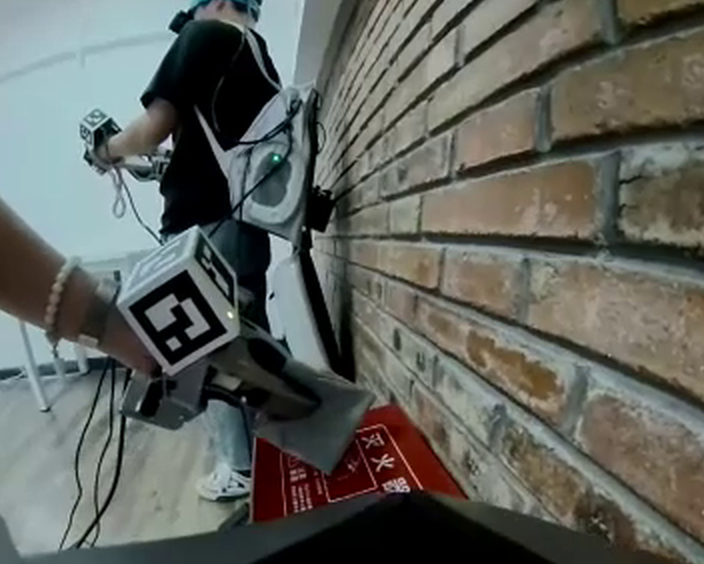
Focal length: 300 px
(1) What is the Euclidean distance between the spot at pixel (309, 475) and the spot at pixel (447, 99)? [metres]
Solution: Approx. 0.419 m.
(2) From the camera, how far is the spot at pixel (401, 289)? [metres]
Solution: Approx. 0.433 m.
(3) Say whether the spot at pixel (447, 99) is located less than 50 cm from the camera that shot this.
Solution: Yes.
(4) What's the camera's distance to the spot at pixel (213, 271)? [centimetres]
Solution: Approx. 23.0 cm.
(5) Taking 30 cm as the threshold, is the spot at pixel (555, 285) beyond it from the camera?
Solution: No.
